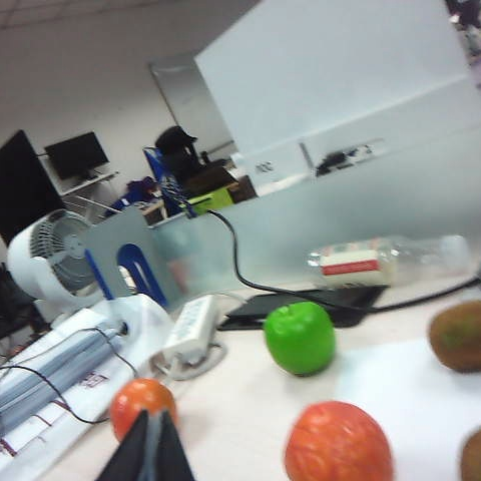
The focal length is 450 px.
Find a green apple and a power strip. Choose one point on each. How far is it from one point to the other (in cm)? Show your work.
Green apple: pixel (298, 330), depth ≈ 49.3 cm
Power strip: pixel (188, 340), depth ≈ 65.9 cm
Offset in the image plane ≈ 13.0 cm
Depth offset = 65.9 - 49.3 = 16.6 cm
Distance = √(offset in the image plane² + depth offset²) = √(13.0² + 16.6²) = 21.1 cm
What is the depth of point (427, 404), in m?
0.39
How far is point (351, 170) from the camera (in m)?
0.64
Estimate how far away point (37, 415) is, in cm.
69.3
